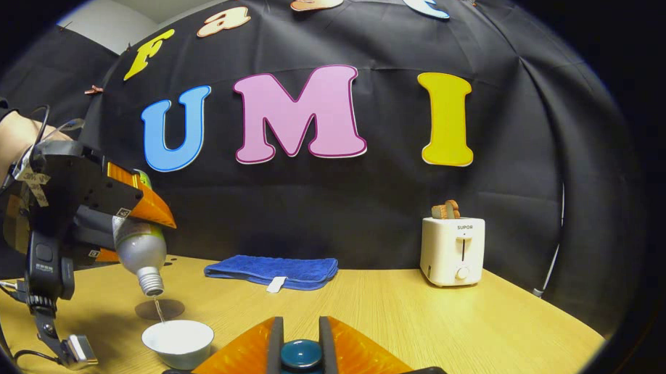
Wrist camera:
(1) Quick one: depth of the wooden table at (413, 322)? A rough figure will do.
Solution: About 29 centimeters
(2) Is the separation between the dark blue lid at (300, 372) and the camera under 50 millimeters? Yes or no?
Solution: No
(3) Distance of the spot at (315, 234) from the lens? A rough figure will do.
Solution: About 66 centimeters
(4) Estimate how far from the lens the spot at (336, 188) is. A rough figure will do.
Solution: About 64 centimeters
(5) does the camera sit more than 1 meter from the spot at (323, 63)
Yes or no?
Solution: No
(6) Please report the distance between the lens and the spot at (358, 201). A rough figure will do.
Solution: About 63 centimeters
